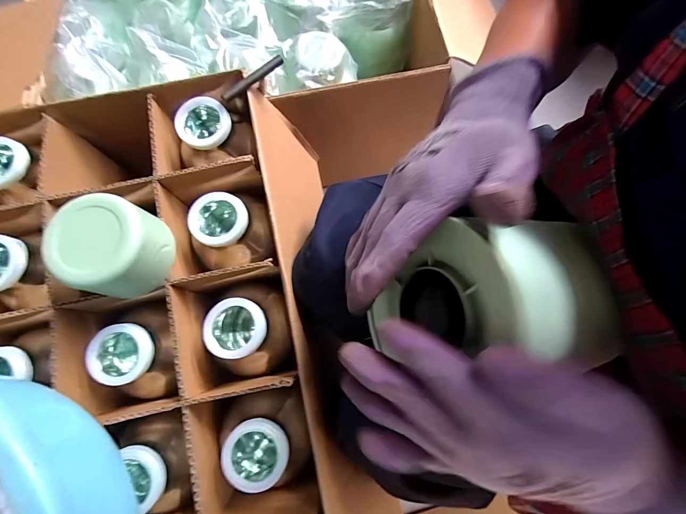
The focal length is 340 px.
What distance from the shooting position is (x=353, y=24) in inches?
24.59

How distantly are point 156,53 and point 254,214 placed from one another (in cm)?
37.4

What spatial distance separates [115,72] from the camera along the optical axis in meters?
0.572

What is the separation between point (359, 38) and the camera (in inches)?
25.84

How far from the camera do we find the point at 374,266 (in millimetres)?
201

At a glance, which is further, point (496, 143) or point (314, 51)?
point (314, 51)

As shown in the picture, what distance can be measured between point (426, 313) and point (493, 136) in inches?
4.58

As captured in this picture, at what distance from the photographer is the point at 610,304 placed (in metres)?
0.201

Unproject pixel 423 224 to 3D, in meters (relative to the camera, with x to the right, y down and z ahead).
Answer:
(0.046, -0.019, 0.194)

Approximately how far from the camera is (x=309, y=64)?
557 millimetres

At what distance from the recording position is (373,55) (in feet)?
2.301

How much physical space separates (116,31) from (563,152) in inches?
30.72

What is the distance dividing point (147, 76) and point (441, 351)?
0.625 m

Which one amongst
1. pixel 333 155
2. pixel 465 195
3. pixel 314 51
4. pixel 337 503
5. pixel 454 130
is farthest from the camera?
pixel 333 155

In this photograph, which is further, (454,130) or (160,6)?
(160,6)

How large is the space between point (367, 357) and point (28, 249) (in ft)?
1.286

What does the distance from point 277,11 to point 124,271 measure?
550 millimetres

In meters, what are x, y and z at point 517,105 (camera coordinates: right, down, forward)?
(0.109, -0.095, 0.211)

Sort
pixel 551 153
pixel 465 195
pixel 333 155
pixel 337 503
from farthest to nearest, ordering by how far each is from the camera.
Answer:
pixel 333 155 → pixel 337 503 → pixel 551 153 → pixel 465 195

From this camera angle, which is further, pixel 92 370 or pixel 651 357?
pixel 92 370

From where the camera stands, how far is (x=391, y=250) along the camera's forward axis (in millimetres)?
198

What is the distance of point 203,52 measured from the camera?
1.876 feet

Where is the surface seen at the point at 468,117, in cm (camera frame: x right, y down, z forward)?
(8.0, -8.9, 21.6)
